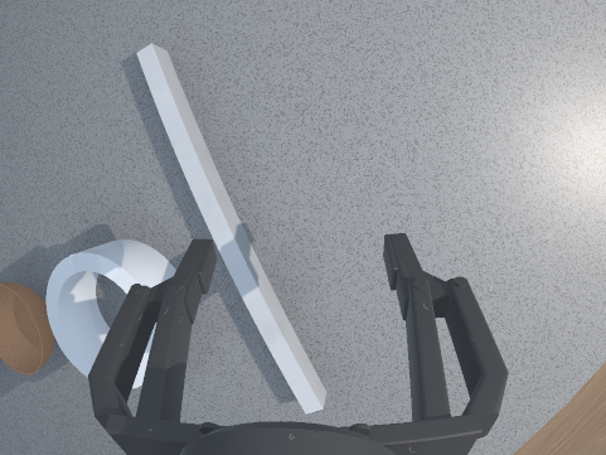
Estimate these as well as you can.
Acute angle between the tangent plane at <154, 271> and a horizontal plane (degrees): 90
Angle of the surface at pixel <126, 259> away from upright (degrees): 0
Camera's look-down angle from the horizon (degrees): 77
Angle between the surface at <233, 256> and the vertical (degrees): 89
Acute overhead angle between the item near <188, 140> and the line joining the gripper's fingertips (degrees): 67
